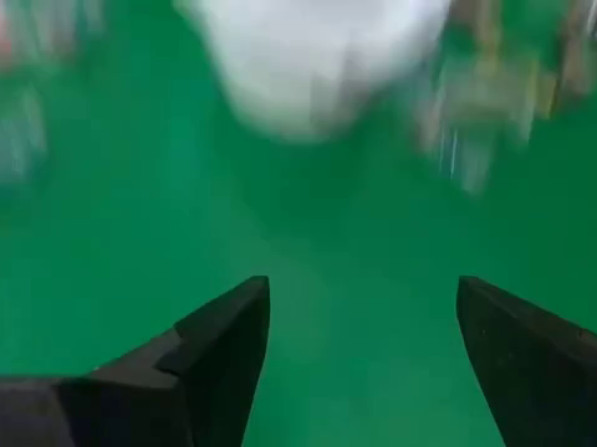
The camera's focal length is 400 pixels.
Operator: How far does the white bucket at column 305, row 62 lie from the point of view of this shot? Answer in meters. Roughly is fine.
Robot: Around 0.19 meters.
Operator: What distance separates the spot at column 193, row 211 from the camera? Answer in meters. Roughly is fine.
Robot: Around 0.25 meters.
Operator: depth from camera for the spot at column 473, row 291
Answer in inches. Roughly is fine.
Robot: Around 4 inches.
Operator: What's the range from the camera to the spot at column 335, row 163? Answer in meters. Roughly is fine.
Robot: Around 0.26 meters.
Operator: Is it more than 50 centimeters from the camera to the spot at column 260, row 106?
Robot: No.
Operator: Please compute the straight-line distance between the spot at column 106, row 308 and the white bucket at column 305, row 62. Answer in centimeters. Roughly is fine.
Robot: Around 17 centimeters.
